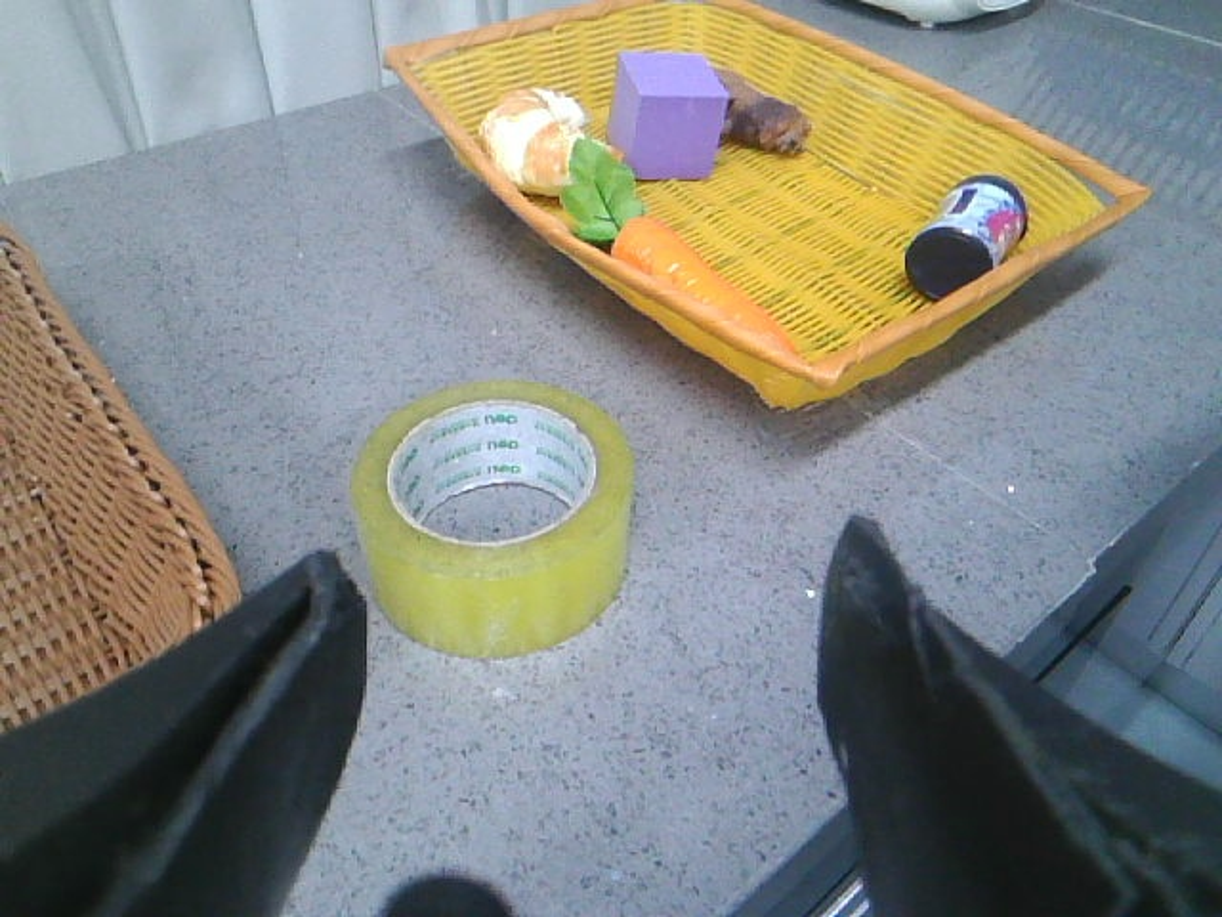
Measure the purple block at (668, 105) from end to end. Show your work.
True span ~ 8.4 cm
Opposite edges: (658, 179), (677, 52)
Span in the image = sqrt((677 - 658)**2 + (179 - 52)**2) = 128 px
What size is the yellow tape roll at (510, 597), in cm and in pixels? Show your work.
True span ~ 11.7 cm
Opposite edges: (492, 383), (492, 656)
Span in the image = 656 - 383 = 273 px
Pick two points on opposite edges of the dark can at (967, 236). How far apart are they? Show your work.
True span ~ 8.5 cm
Opposite edges: (922, 293), (1011, 182)
Span in the image = sqrt((1011 - 922)**2 + (293 - 182)**2) = 142 px
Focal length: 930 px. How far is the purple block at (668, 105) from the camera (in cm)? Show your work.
Depth = focal length * true span / span in the image = 930 * 8.4 / 128 = 61.0 cm
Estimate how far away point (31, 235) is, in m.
0.584
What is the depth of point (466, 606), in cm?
34.0
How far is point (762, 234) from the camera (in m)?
0.590
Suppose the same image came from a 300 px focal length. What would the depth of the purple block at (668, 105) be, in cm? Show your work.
Depth = focal length * true span / span in the image = 300 * 8.4 / 128 = 19.7 cm
